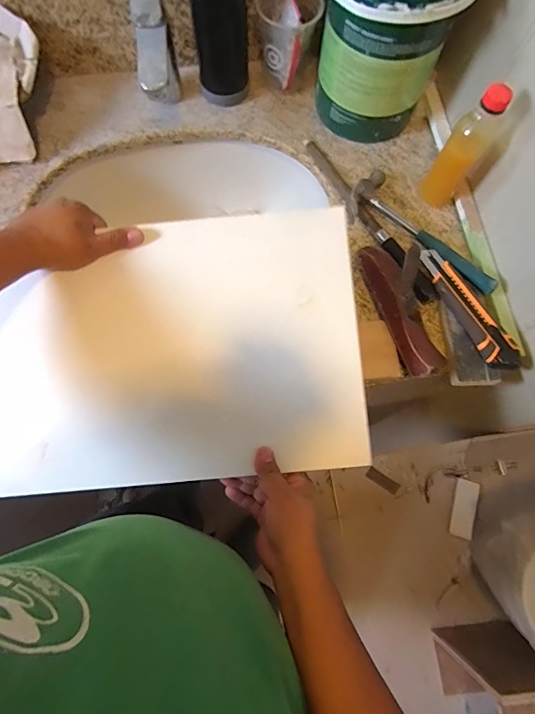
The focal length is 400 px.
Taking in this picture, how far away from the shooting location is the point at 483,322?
0.531 meters

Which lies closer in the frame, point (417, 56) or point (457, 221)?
point (417, 56)

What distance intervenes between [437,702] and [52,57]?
1.774 meters

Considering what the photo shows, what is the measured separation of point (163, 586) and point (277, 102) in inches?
27.86

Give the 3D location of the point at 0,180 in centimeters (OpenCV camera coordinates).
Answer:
(-41.2, -27.3, 61.9)

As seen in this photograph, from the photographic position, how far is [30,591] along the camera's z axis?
0.777 ft

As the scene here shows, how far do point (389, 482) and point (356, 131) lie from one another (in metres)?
1.116

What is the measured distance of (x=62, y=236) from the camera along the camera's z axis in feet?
1.404

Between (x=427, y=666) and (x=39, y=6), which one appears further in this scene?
(x=427, y=666)

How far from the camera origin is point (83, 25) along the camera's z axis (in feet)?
1.982

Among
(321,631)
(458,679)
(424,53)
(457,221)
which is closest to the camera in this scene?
(321,631)

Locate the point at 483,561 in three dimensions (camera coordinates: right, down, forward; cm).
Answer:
(66.5, 63.1, 123.5)

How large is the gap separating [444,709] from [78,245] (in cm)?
151.7

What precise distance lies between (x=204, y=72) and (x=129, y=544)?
2.224 feet

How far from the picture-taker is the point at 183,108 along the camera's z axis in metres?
0.664

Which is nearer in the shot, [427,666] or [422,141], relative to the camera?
[422,141]

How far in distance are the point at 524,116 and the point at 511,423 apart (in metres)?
0.417

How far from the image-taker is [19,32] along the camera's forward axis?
0.579m

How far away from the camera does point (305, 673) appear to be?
35.0 centimetres

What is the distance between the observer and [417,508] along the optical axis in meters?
1.347

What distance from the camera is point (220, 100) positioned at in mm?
664

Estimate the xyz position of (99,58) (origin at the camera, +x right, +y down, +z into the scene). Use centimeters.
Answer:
(-27.4, -48.5, 65.2)

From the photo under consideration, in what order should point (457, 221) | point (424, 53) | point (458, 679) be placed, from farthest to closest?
point (458, 679) > point (457, 221) > point (424, 53)
